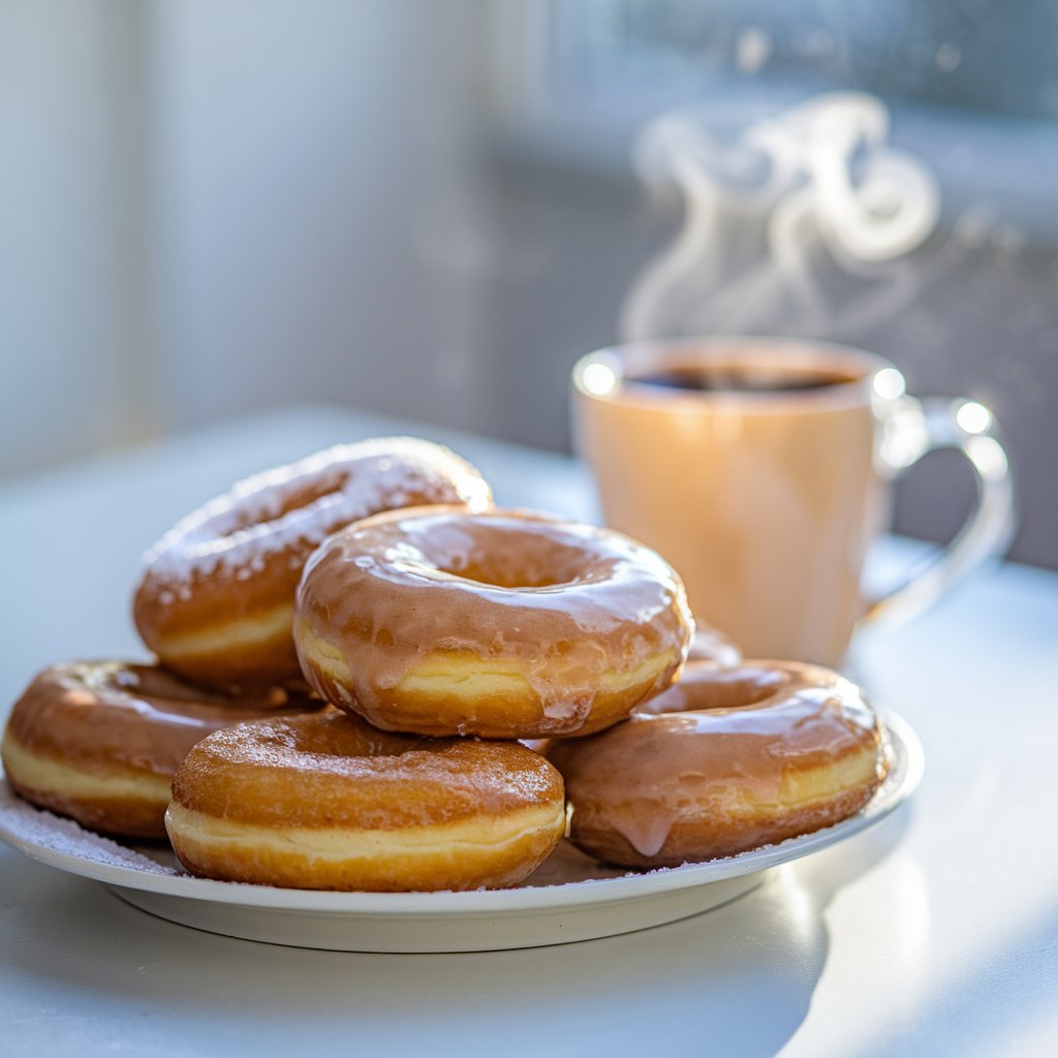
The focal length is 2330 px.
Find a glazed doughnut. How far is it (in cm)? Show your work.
Location: (488, 622)
Opposite edges: (298, 616), (691, 631)
Size in pixels = √((691 - 298)² + (631 - 616)²) = 393 px
Physical size ≈ 8.7 cm
Depth = focal length × physical size / size in pixels = 2330 × 8.7 / 393 = 51.6 cm
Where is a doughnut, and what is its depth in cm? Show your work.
Location: (362, 808)
Opposite edges: (175, 802), (562, 814)
Size in pixels = √((562 - 175)² + (814 - 802)²) = 387 px
Physical size ≈ 8.3 cm
Depth = focal length × physical size / size in pixels = 2330 × 8.3 / 387 = 50.0 cm
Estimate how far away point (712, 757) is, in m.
0.52
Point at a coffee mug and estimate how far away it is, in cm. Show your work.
Location: (777, 477)
Opposite edges: (573, 410), (999, 550)
Size in pixels = √((999 - 573)² + (550 - 410)²) = 448 px
Physical size ≈ 13.2 cm
Depth = focal length × physical size / size in pixels = 2330 × 13.2 / 448 = 68.7 cm
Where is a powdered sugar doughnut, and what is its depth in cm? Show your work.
Location: (268, 555)
Opposite edges: (147, 644), (430, 443)
Size in pixels = √((430 - 147)² + (644 - 443)²) = 347 px
Physical size ≈ 8.6 cm
Depth = focal length × physical size / size in pixels = 2330 × 8.6 / 347 = 57.7 cm
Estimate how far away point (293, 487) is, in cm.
60.8
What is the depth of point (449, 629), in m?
0.51
